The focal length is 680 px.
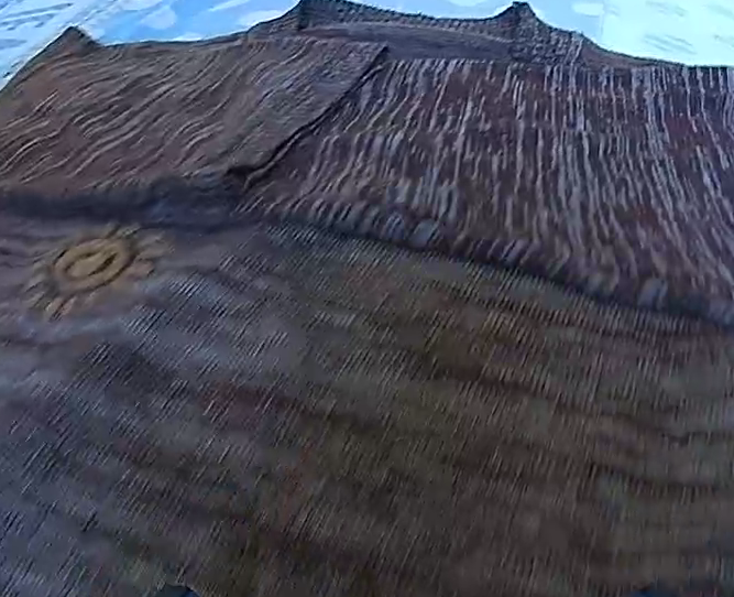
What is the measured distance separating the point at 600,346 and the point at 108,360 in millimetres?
130

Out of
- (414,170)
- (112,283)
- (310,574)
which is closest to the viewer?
(310,574)

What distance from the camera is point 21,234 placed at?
24.2cm

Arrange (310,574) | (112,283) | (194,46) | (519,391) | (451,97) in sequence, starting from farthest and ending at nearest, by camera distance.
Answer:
(194,46) → (451,97) → (112,283) → (519,391) → (310,574)

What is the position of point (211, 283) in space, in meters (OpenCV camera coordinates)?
(-0.045, -0.005, 0.193)

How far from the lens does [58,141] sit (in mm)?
295

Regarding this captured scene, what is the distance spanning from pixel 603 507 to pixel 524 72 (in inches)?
8.62

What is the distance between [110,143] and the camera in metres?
0.29

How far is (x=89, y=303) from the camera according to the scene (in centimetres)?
19.9

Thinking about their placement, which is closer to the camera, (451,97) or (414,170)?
(414,170)

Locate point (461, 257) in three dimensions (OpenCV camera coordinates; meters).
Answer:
(0.027, -0.012, 0.197)

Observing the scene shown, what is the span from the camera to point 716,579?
0.373 feet

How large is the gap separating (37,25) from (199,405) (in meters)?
0.49

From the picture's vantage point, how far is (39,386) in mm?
167

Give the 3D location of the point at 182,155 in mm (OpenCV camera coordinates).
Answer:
(-73, -58, 258)

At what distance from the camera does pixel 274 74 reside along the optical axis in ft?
0.98

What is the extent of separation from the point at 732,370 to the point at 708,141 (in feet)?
0.41

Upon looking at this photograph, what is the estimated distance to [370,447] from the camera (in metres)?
0.15

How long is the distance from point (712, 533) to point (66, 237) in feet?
0.74

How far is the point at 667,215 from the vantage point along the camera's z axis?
208mm

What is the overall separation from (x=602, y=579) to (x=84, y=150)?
0.894 ft

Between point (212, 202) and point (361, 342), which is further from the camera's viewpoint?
point (212, 202)

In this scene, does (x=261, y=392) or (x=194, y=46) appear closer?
(x=261, y=392)
